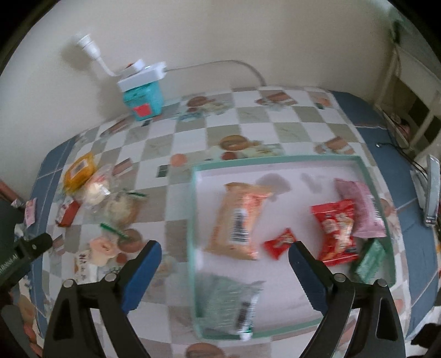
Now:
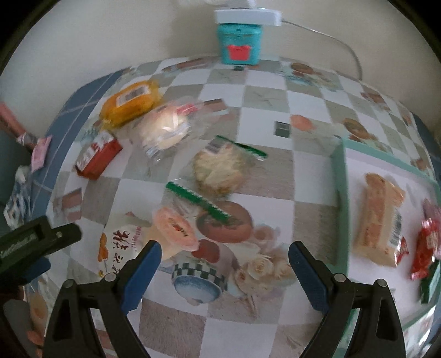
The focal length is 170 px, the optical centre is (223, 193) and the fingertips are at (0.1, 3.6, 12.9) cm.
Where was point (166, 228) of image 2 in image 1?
[96, 247]
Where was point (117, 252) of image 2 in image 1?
[82, 266]
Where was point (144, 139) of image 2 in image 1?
[84, 201]
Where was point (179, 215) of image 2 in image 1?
[108, 240]
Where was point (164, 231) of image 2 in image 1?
[95, 248]
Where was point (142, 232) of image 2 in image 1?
[92, 252]
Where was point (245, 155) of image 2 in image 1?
[132, 199]
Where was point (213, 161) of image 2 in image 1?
[117, 207]
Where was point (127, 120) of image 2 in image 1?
[80, 185]
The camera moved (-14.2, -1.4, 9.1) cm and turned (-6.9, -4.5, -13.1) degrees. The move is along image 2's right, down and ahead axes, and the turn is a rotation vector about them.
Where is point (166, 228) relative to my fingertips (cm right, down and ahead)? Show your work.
Match in image 1: (96, 247)
Lens distortion: too large to triangulate
Depth ≈ 12.3 cm
Right of the camera ≈ -4.4 cm
Down from the camera ≈ 2.7 cm
Offset = (right, down, depth) - fingertips = (-4.4, 2.7, 12.3) - (0.1, 3.6, 12.9) = (-4.5, -0.9, -0.6) cm
Would the fingertips close on that exact spot? maybe
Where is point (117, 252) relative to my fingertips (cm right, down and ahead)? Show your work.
Match in image 1: (82, 266)
Lens distortion: too large to triangulate
Depth ≈ 13.2 cm
Right of the camera ≈ -10.1 cm
Down from the camera ≈ 5.6 cm
Offset = (right, down, depth) - fingertips = (-10.1, 5.6, 13.2) - (0.1, 3.6, 12.9) = (-10.2, 2.0, 0.3) cm
Would the fingertips close on that exact spot? no
